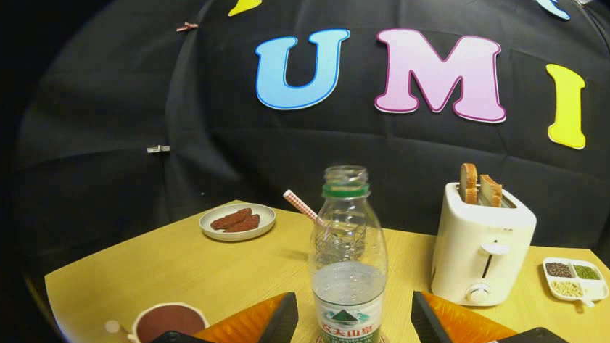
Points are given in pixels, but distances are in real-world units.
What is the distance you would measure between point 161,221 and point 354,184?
1.067m

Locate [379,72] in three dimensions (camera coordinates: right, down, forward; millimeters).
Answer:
(177, -303, 553)

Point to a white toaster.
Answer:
(482,249)

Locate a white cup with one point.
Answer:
[165,323]

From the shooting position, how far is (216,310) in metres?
0.262

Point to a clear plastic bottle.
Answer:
(348, 270)

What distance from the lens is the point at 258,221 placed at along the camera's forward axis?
0.588 meters

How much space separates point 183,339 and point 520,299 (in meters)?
0.401

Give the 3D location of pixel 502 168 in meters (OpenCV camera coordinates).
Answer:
(0.467, -0.026, 0.430)

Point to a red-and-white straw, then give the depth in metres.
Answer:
(301, 206), 0.345 metres

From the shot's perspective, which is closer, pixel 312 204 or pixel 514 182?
pixel 514 182

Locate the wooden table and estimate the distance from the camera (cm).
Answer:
[176,270], 37.1 cm

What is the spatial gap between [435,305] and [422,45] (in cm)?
65.4

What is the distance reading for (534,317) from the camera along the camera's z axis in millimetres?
135

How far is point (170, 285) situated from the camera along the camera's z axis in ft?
1.049

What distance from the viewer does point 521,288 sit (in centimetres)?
20.7

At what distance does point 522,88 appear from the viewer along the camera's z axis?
37.3 cm

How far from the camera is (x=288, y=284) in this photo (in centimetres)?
32.7

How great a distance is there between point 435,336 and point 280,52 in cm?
83.5

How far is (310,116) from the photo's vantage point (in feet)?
2.188

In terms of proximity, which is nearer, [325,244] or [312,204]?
[325,244]
